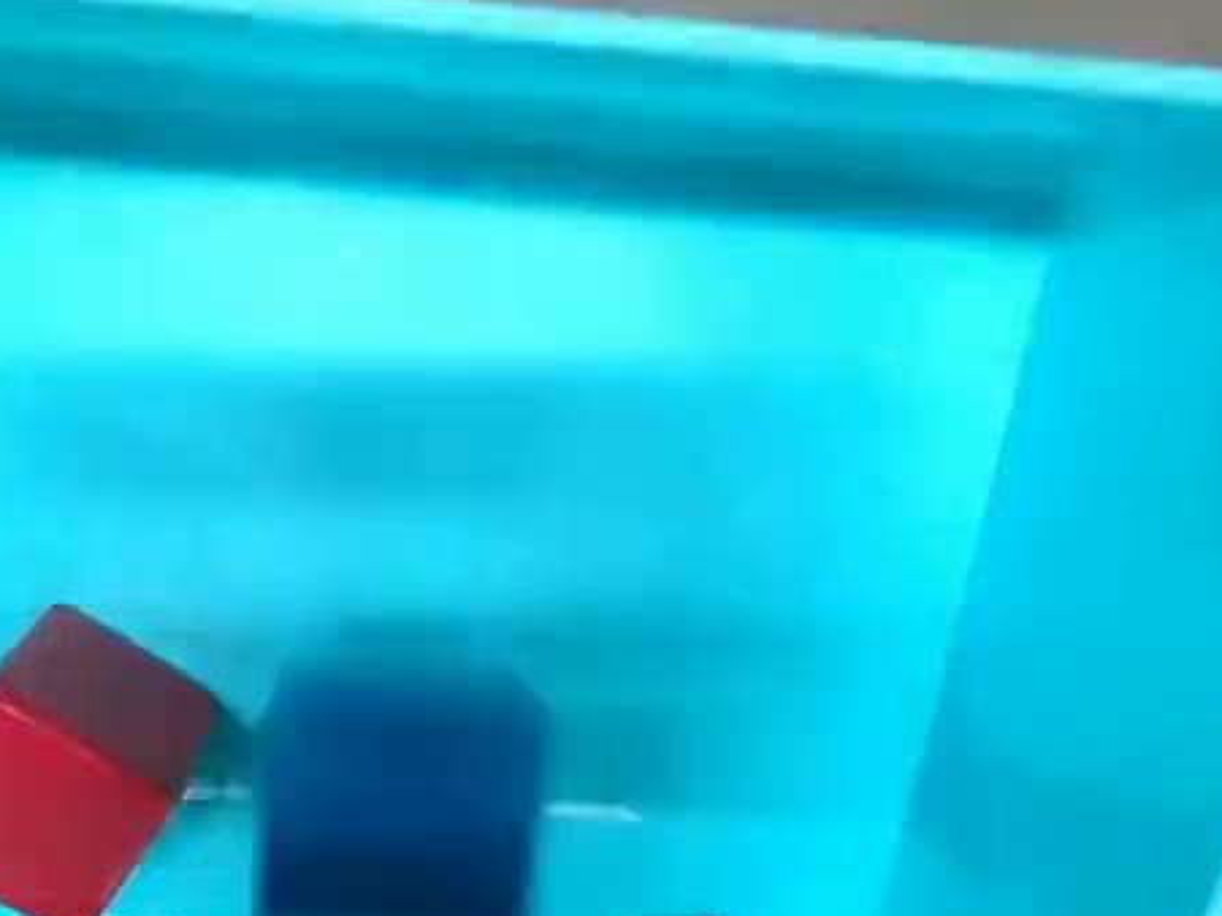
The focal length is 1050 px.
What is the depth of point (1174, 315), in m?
0.204
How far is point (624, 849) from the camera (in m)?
0.295
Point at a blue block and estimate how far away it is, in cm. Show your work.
Pixel: (396, 792)
Endpoints: (261, 797), (539, 815)
Apparent size = sqrt((539 - 261)**2 + (815 - 797)**2) = 279 px
Real size ~ 6.8 cm
Depth = focal length * real size / apparent size = 1050 * 6.8 / 279 = 25.6 cm
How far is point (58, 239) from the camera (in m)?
0.230
